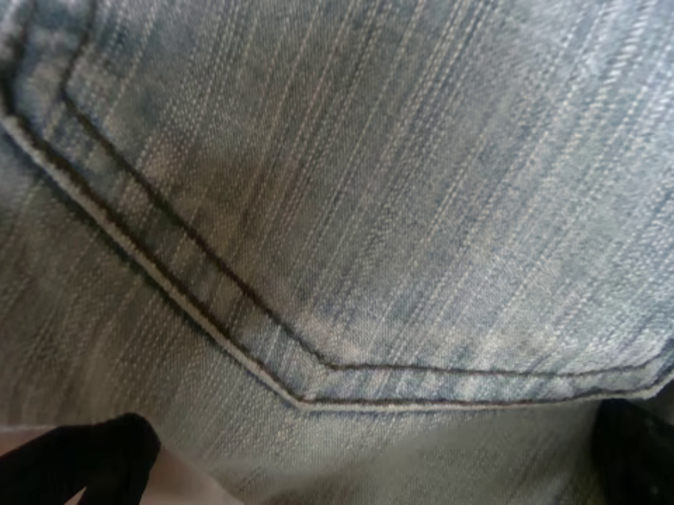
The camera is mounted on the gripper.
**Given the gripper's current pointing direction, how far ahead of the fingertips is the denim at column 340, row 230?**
Roughly 9 millimeters.

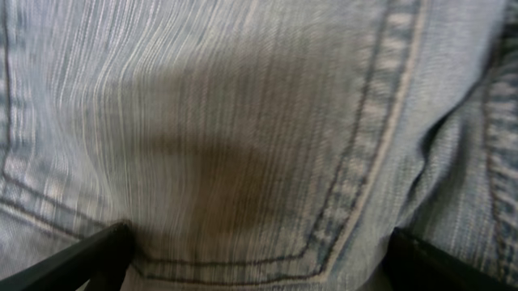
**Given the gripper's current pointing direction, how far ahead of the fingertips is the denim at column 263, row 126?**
Roughly 18 millimeters.

